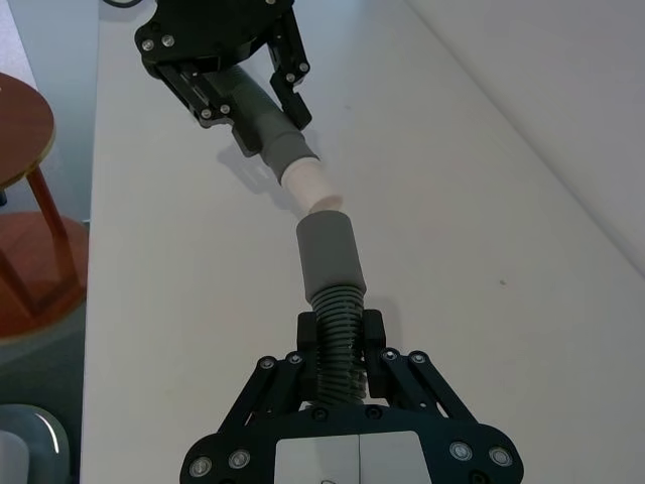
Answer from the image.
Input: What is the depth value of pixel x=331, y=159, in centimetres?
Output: It's roughly 37.8 cm from the lens.
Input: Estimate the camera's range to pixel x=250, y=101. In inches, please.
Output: 8.3 in or so.
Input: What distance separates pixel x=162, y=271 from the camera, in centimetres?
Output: The camera is 29.5 cm from pixel x=162, y=271.
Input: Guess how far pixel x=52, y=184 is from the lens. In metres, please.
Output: I'd say 1.213 m.
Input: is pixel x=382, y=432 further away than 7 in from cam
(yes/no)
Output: No.
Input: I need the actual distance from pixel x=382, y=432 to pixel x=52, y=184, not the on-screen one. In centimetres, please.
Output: Roughly 141.9 cm.
